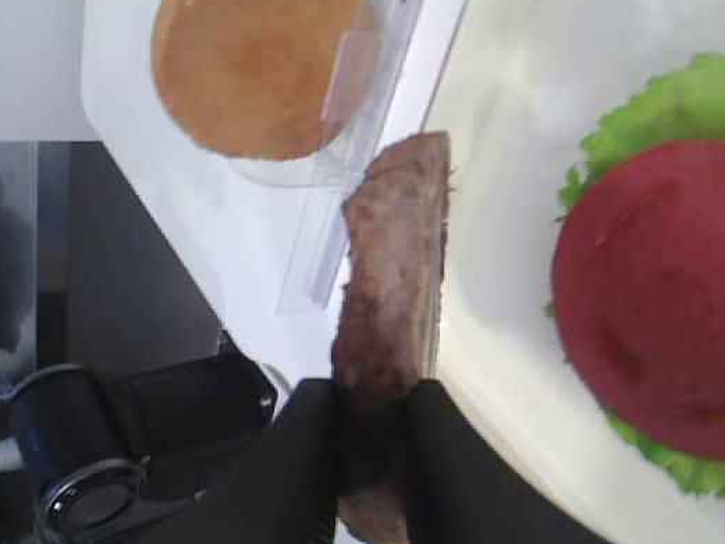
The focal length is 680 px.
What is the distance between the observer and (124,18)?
22.78 inches

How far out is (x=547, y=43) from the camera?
0.765 ft

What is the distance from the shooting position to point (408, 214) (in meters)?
0.118

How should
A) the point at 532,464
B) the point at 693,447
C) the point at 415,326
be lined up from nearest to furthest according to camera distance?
the point at 415,326, the point at 693,447, the point at 532,464

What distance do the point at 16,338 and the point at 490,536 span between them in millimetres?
1085

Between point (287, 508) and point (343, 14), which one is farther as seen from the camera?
point (343, 14)

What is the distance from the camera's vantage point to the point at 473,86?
25.0 cm

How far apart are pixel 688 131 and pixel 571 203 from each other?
4.0 cm

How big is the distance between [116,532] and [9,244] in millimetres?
642

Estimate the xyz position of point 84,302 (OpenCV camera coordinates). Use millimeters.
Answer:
(-369, 41, 915)

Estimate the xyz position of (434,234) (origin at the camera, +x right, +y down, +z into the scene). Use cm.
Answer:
(1.3, -0.7, 12.4)

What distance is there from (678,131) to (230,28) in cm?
17.0

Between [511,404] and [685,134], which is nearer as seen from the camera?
[685,134]

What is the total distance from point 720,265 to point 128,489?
0.389m

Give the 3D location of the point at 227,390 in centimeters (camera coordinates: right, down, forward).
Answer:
(-9.7, 8.5, 48.9)

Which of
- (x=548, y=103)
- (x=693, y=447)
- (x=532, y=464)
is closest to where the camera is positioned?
(x=693, y=447)

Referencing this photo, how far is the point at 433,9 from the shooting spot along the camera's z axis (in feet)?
0.930

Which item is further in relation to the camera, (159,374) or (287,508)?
(159,374)

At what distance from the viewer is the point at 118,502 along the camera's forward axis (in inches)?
17.45

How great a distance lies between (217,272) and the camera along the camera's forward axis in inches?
19.42

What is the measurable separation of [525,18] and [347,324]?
16.5cm

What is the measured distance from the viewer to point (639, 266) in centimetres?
18.4

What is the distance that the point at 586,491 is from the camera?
0.242 metres
